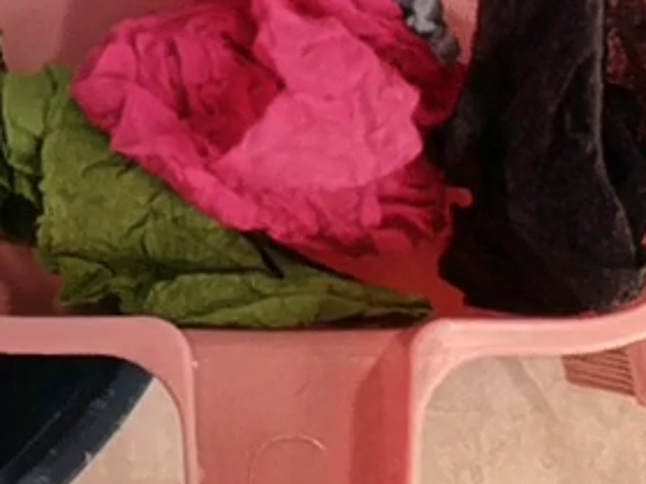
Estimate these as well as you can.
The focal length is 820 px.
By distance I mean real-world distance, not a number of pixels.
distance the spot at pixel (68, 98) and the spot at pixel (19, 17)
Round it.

Approximately 3 cm

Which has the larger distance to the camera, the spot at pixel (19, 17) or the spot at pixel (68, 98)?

The spot at pixel (19, 17)

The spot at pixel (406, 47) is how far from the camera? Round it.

Approximately 10 cm

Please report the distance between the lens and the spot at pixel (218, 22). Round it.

Approximately 10 cm

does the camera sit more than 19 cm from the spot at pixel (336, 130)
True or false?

False

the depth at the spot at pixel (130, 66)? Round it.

Approximately 10 cm

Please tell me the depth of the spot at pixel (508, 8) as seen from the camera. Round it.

Approximately 10 cm

